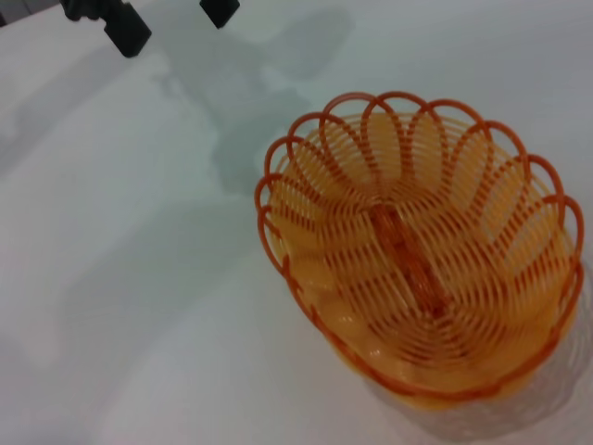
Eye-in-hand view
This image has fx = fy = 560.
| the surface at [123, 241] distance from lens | 36.4 centimetres |
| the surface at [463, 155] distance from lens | 30.3 centimetres |
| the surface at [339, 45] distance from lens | 47.2 centimetres |
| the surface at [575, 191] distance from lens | 32.7 centimetres |
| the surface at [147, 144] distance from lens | 42.9 centimetres |
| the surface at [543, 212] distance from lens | 25.8 centimetres |
